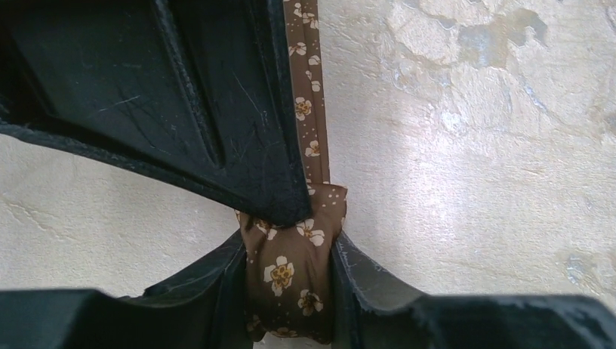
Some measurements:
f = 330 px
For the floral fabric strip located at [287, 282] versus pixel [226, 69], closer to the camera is pixel [226, 69].
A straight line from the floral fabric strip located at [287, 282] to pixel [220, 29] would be 0.075 m long.
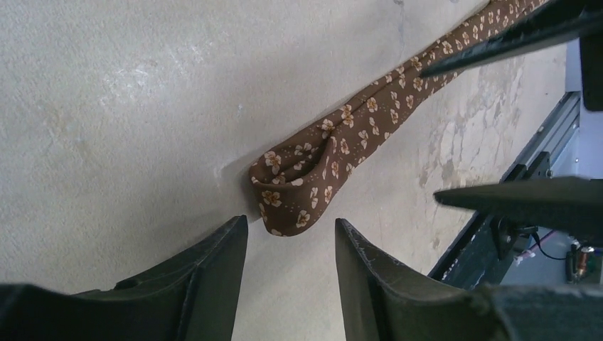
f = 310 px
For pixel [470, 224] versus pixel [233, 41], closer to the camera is pixel [233, 41].
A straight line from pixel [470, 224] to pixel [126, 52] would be 0.382 m long.
